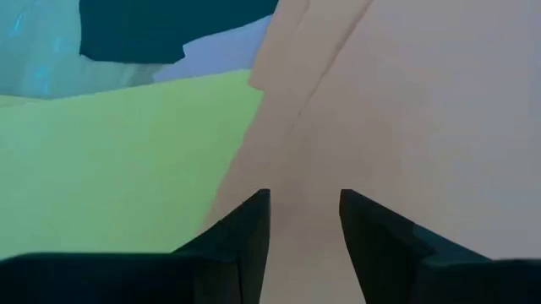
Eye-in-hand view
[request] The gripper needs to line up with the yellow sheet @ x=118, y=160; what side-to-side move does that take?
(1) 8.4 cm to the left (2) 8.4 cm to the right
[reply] (1)
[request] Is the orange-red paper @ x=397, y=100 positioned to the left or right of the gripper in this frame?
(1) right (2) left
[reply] (1)
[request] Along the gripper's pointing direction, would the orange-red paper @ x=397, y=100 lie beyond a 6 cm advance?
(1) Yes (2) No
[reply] (2)
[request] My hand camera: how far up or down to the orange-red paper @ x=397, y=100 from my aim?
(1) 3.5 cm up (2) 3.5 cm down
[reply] (1)
